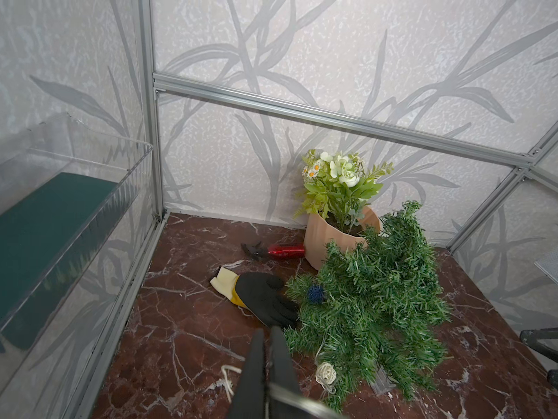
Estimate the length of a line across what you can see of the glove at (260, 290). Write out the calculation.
Actual size ≈ 11.4 cm
Edges: (248, 309), (271, 274)
Size in pixels = √((271 - 248)² + (309 - 274)²) = 42 px
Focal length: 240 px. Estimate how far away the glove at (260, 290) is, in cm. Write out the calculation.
Distance from the camera = focal length × actual size / size in pixels = 240 × 11.4 / 42 = 65.1 cm
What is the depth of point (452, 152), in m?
0.778
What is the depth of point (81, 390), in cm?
43.7
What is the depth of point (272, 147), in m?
0.733
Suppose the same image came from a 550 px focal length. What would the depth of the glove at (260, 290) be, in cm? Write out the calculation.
Distance from the camera = focal length × actual size / size in pixels = 550 × 11.4 / 42 = 149.3 cm
